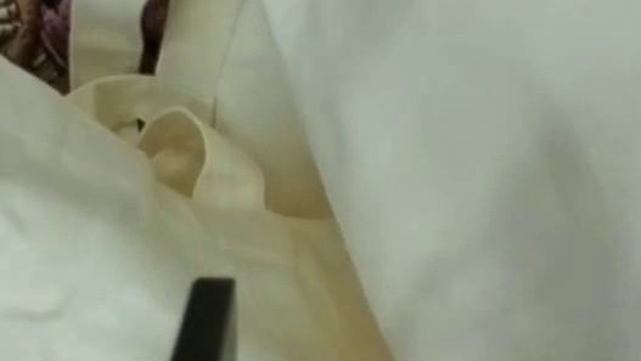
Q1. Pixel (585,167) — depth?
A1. 7.1 in

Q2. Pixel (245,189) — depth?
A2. 11.5 in

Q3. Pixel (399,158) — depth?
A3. 8.0 in

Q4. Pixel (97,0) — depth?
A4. 12.0 in

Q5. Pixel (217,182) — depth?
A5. 11.4 in

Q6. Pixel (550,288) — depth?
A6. 7.3 in

